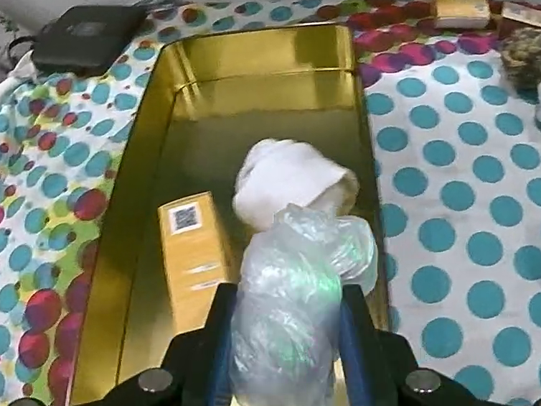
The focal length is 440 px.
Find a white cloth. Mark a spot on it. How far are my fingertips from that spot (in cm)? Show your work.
Where the fingertips would meet: pixel (286, 292), depth ≈ 13.1 cm
White cloth: pixel (280, 172), depth ≈ 24.3 cm
Ahead = object depth − fingertip depth = 24.3 − 13.1 = 11.2 cm
Right of the fingertips ≈ -0.3 cm
Down from the fingertips ≈ -3.7 cm
Distance = √(ahead² + right² + down²) = √(11.2² + (-0.3)² + (-3.7)²) = 11.8 cm
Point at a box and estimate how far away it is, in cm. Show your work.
Location: (196, 257)
Edges: (164, 267), (229, 255)
Size in the image = √((229 − 164)² + (267 − 255)²) = 66 px
Physical size ≈ 3.4 cm
Depth = focal length × physical size ÷ size in the image = 440 × 3.4 ÷ 66 = 22.7 cm
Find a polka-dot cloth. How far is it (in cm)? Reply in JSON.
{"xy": [528, 286], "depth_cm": 23.4}
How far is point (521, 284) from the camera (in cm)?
23.5
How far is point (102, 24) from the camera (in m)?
0.433
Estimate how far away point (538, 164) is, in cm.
28.4
